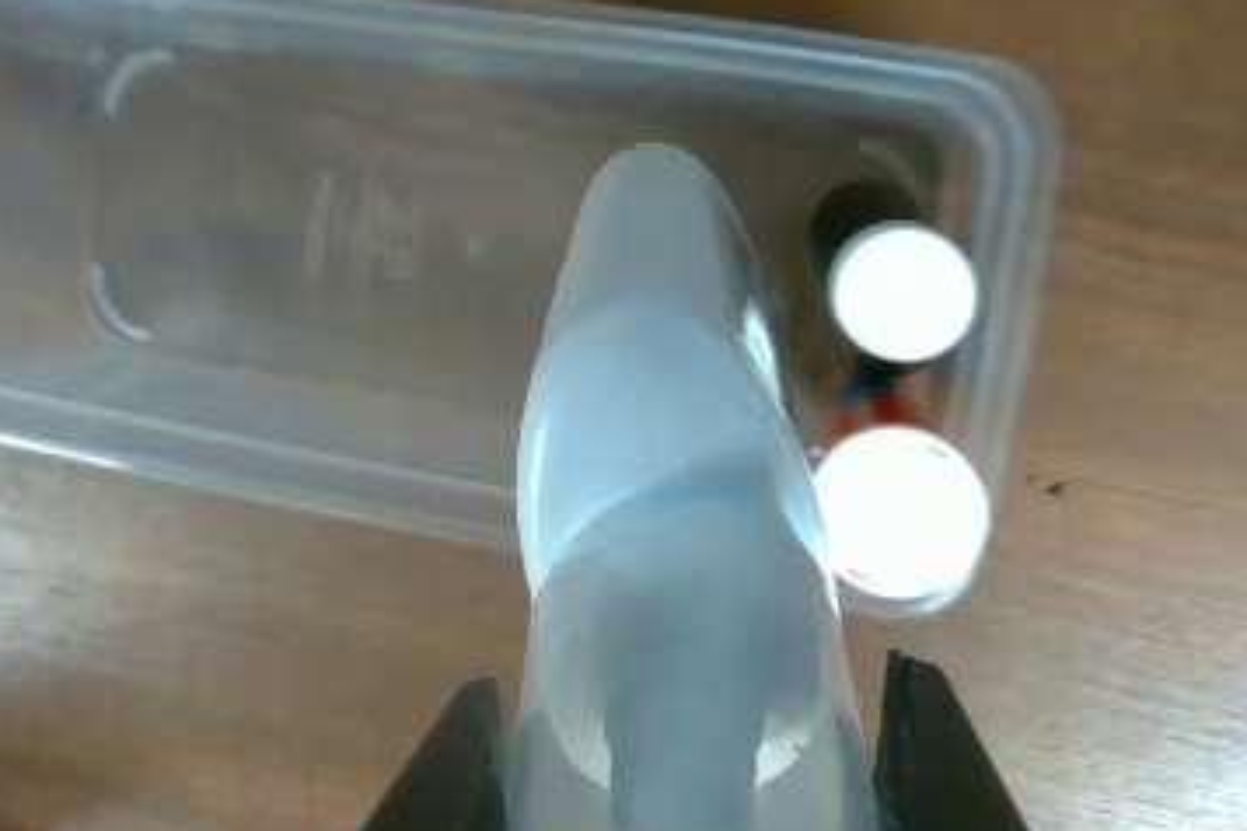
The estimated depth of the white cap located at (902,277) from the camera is 24.4 cm.
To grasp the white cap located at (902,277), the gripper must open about 3.0 cm.
